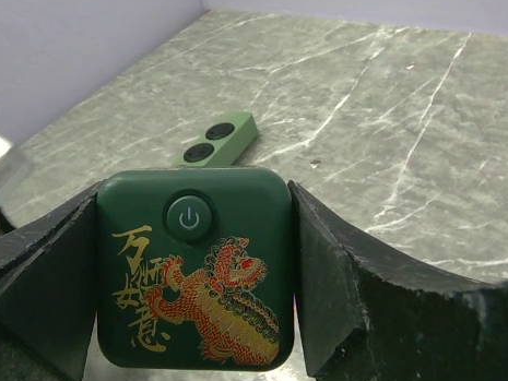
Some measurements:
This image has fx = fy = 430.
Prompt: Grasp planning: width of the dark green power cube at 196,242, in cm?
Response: 5.3 centimetres

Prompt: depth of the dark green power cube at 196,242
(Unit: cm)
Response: 11.7 centimetres

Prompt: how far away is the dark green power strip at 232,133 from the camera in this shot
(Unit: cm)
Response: 50.3 centimetres

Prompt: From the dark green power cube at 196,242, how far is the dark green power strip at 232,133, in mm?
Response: 388 millimetres

